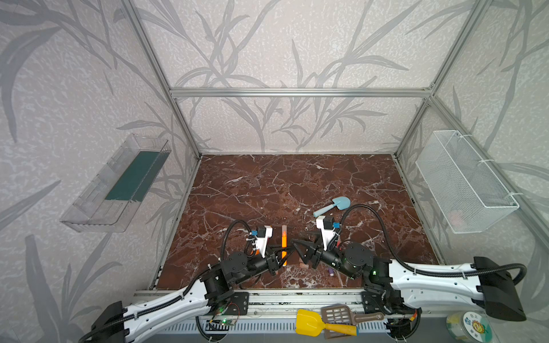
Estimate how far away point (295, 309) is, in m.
0.743
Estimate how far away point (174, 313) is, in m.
0.529
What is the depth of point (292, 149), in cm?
126.6
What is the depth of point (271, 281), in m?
0.804
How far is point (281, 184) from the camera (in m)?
1.096
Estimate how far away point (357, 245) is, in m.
0.537
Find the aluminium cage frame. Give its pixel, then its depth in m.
(241, 294), 0.767 m
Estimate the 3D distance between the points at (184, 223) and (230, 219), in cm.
20.9
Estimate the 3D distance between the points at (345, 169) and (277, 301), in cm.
72.9
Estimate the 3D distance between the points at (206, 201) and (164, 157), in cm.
34.3
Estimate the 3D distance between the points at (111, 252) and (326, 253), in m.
0.689
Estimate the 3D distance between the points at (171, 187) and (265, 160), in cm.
49.7
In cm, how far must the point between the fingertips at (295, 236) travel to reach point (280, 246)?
7.3
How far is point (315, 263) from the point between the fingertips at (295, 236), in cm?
10.9
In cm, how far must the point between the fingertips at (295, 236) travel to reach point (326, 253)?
11.4
